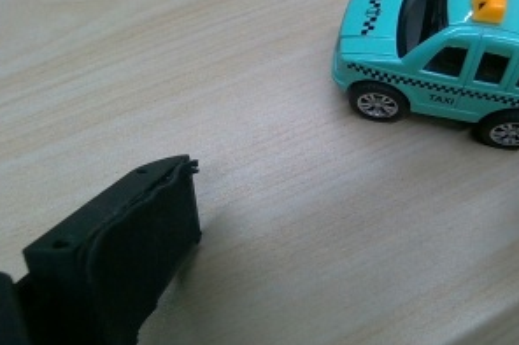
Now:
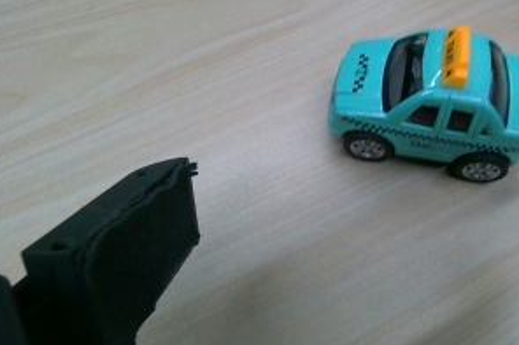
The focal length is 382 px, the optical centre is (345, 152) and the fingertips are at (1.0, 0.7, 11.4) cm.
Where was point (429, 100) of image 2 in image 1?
[454, 40]
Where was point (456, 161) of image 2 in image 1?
[484, 121]
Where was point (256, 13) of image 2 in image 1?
out of view
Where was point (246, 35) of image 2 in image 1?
out of view
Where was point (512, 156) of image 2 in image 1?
out of view
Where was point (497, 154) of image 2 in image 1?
out of view
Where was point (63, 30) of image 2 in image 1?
out of view
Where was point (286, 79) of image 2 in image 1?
[286, 28]
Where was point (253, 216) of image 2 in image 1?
[241, 181]
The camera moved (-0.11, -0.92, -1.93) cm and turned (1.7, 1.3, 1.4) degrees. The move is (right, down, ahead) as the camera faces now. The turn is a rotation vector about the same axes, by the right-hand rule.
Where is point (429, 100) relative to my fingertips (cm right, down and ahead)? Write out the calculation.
In image 1: (454, 40)
Lens distortion: small
Corrected for the turn = (454, 40) rotated by (-1.7, -1.3, -1.4) degrees = (441, 50)
Disparity in y = 50 - 100 = -50 px
Pixels from centre = 50 - 152 = -102 px
Depth = (focal length * move down - pixels from centre * move ahead) / disparity = (382 * (-0.92) - (-102) * (-1.93)) / (-50) = (-351.44 - 196.86) / (-50) = -548.3 / (-50) = 11.0 cm
Right of the camera = (x - centre x) * depth / focal length = (429 - 345) * 11.0 / 382 = 2.4 cm
Down from the camera = (y - centre y) * depth / focal length = (100 - 152) * 11.0 / 382 = -1.5 cm
Offset = (right, down, depth) - fingertips = (2.4, -1.5, 11.0) - (1.0, 0.7, 11.4) = (1.4, -2.2, -0.4) cm
Between the fingers? no
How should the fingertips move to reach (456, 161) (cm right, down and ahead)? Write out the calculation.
In image 1: (484, 121)
Lens distortion: small
Corrected for the turn = (484, 121) rotated by (-1.7, -1.3, -1.4) degrees = (473, 129)
Disparity in y = 129 - 161 = -32 px
Pixels from centre = 129 - 152 = -23 px
Depth = (focal length * move down - pixels from centre * move ahead) / disparity = (382 * (-0.92) - (-23) * (-1.93)) / (-32) = (-351.44 - 44.39) / (-32) = -395.83 / (-32) = 12.4 cm
Right of the camera = (x - centre x) * depth / focal length = (456 - 345) * 12.4 / 382 = 3.6 cm
Down from the camera = (y - centre y) * depth / focal length = (161 - 152) * 12.4 / 382 = 0.3 cm
Offset = (right, down, depth) - fingertips = (3.6, 0.3, 12.4) - (1.0, 0.7, 11.4) = (2.6, -0.4, 1.0) cm
Between the fingers? maybe
